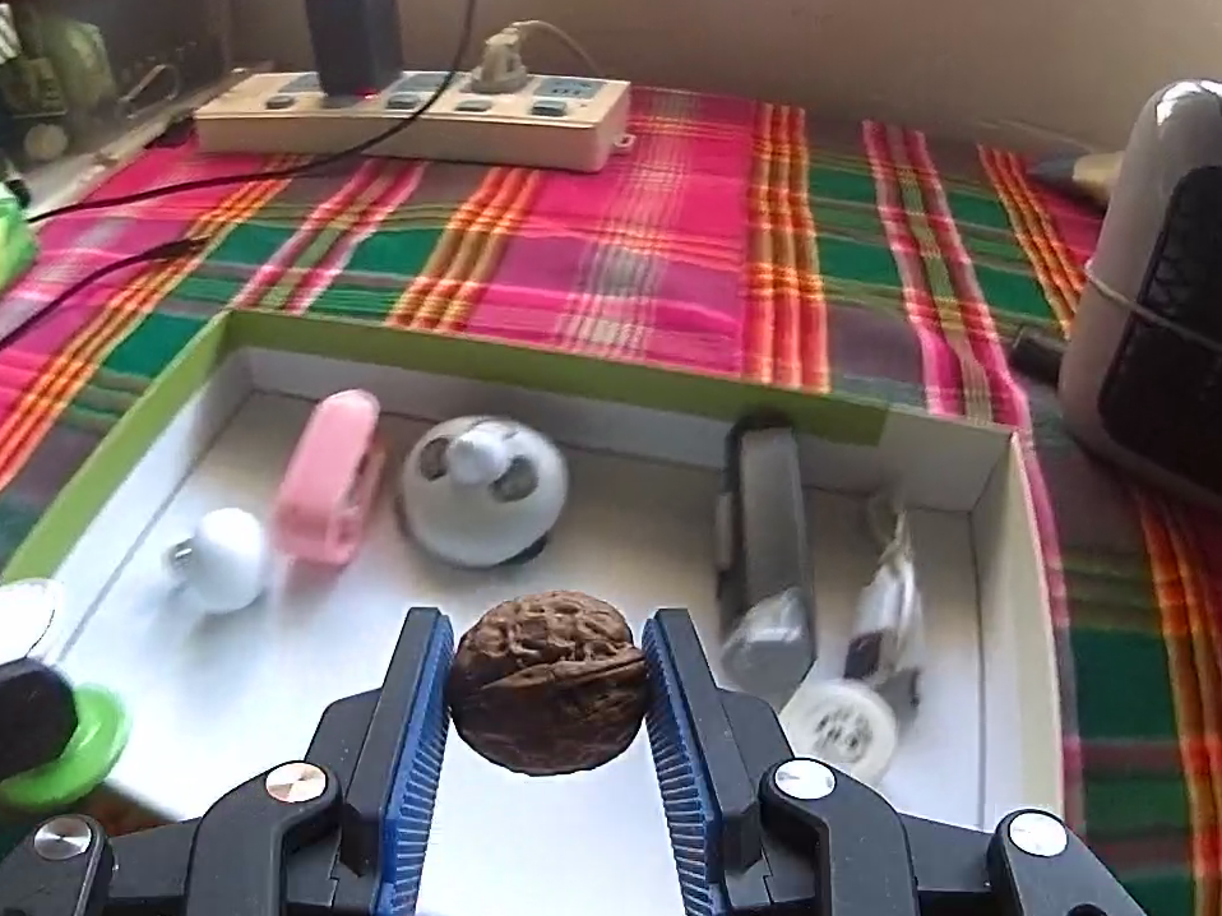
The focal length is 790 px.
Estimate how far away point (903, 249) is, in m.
0.322
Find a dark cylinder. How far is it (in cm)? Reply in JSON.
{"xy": [759, 556], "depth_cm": 17.2}
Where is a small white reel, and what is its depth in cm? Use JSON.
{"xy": [839, 729], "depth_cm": 14.7}
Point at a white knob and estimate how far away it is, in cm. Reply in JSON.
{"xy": [223, 559], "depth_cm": 18.3}
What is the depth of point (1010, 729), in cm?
14.5
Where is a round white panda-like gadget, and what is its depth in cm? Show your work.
Position in the image: (485, 490)
Edges: (397, 487), (565, 499)
Apparent size = √((565 - 397)² + (499 - 487)²) = 168 px
True size ≈ 4.4 cm
Depth = focal length × true size / apparent size = 790 × 4.4 / 168 = 20.7 cm
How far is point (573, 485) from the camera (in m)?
0.223
